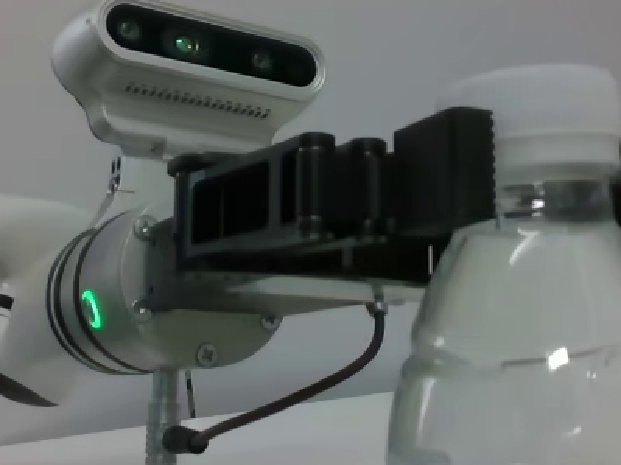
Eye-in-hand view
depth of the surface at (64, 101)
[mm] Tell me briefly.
It's about 670 millimeters away.
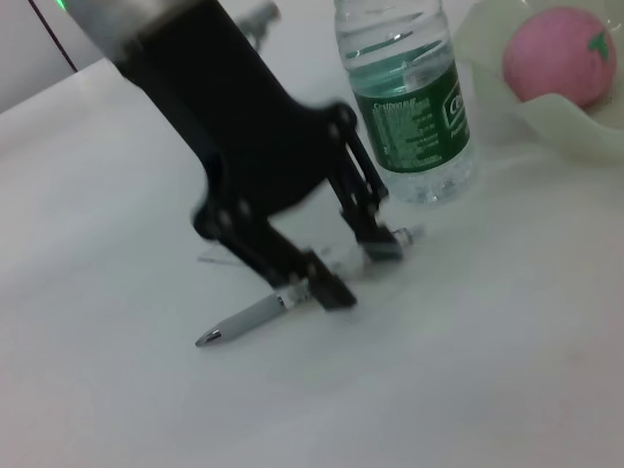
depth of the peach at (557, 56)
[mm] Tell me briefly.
It's about 417 millimeters away.
